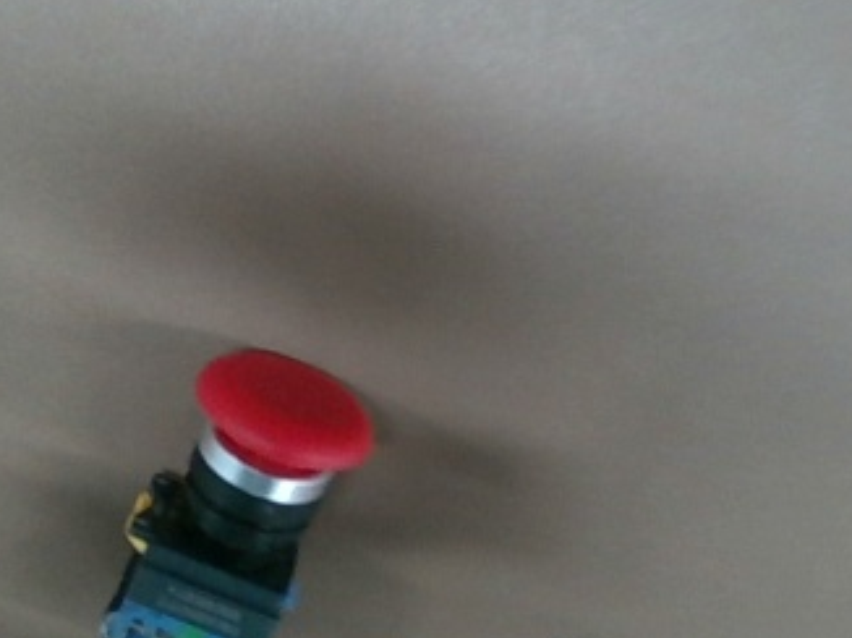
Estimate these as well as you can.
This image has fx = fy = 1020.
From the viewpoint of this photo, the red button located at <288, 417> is 20.9 centimetres away.
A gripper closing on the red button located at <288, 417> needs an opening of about 3.8 centimetres.
